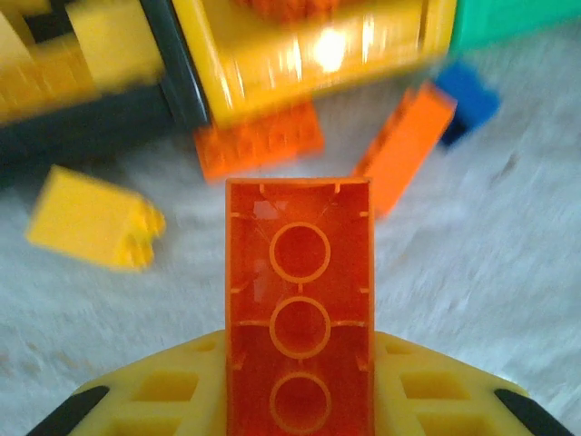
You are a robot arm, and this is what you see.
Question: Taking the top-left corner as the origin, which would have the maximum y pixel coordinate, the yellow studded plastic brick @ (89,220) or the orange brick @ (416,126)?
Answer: the yellow studded plastic brick

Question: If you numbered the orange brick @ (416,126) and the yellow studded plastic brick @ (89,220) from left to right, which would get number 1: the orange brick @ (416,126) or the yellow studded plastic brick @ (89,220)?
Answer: the yellow studded plastic brick

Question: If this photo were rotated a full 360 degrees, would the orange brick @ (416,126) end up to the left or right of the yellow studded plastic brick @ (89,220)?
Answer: right

